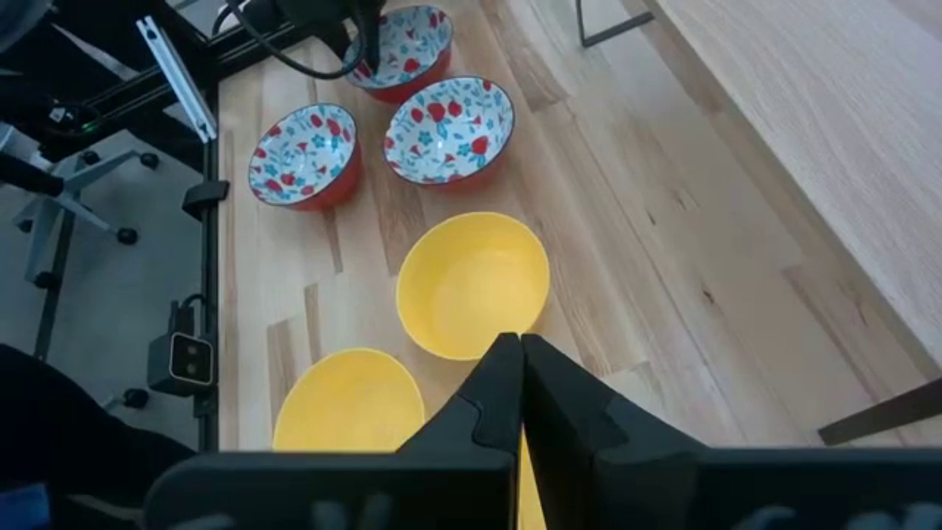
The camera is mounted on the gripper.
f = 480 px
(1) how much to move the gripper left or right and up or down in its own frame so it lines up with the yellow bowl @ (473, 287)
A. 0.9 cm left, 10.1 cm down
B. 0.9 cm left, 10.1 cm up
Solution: A.
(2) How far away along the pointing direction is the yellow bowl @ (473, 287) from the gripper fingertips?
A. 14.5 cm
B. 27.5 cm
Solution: B.
